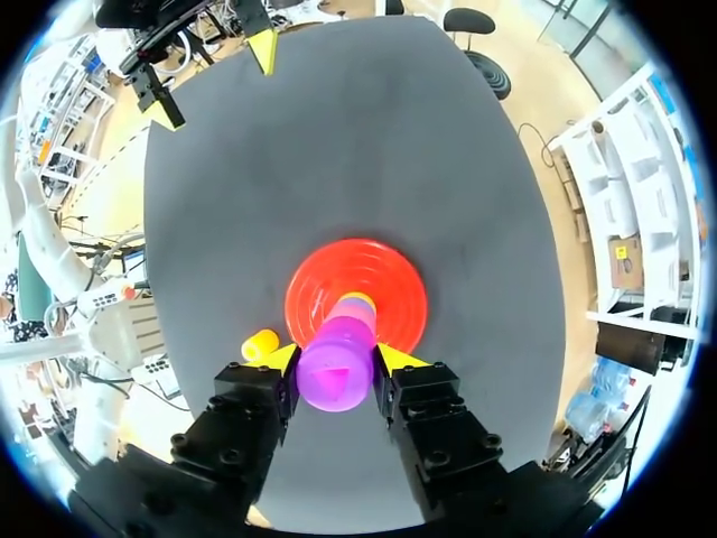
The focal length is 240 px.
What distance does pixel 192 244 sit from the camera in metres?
0.311

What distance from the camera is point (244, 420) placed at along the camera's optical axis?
0.062 m

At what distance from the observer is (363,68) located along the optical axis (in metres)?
0.297

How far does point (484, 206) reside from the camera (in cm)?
27.7

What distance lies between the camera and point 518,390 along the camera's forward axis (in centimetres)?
26.0

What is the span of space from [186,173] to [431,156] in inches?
15.33

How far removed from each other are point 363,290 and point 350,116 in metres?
0.246

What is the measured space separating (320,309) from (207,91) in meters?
0.471

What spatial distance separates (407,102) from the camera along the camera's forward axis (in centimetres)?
29.0

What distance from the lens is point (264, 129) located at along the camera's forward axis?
30.7 cm

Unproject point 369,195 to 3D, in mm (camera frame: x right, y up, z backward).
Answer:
(31, 84, -291)

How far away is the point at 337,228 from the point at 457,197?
164 millimetres

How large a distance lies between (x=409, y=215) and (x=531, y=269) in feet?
0.669

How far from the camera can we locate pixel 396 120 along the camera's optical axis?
29.1cm

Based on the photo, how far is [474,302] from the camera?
0.275 m

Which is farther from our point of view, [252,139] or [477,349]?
[252,139]

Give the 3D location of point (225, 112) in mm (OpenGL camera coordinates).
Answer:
(-208, 261, -315)

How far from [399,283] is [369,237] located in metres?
0.068

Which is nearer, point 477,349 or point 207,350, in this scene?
point 477,349

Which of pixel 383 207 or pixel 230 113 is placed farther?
pixel 230 113

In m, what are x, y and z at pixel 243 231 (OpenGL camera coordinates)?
(-0.139, 0.042, -0.304)
